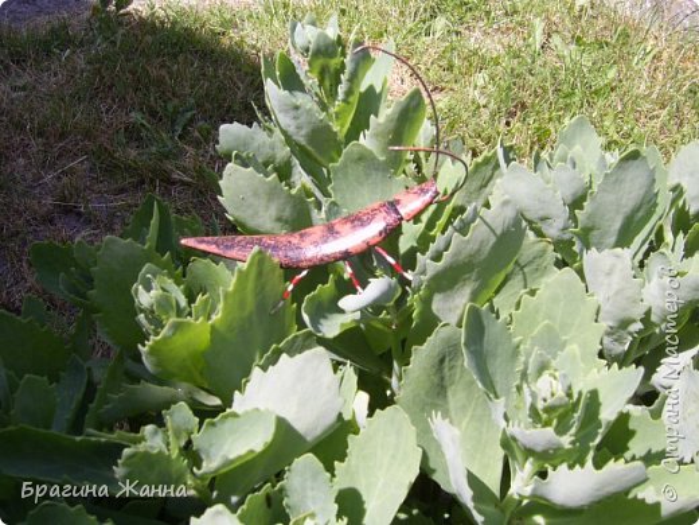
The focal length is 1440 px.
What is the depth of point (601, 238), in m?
0.76
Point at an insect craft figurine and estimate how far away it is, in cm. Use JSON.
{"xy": [339, 229], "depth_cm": 74.3}
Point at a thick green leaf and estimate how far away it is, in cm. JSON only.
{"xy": [455, 404], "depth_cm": 70.6}
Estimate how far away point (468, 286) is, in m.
0.72
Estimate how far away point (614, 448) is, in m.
0.71
